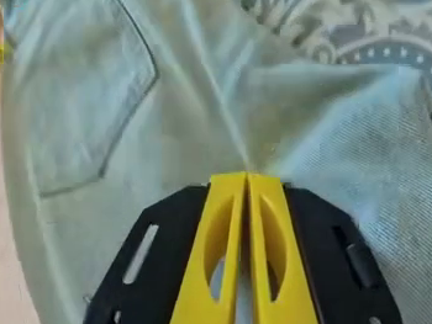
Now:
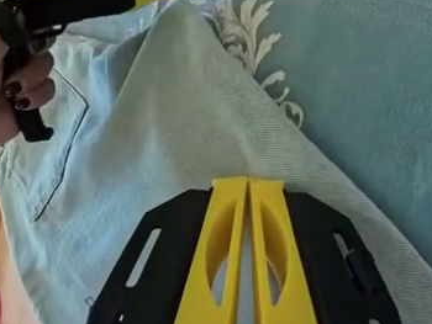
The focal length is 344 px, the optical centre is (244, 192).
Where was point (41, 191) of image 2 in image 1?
[64, 164]
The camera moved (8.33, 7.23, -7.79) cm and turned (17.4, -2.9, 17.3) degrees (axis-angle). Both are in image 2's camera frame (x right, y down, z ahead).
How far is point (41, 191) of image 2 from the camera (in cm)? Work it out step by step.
In image 1: (64, 164)
Lens distortion: too large to triangulate
Depth ≈ 26.5 cm
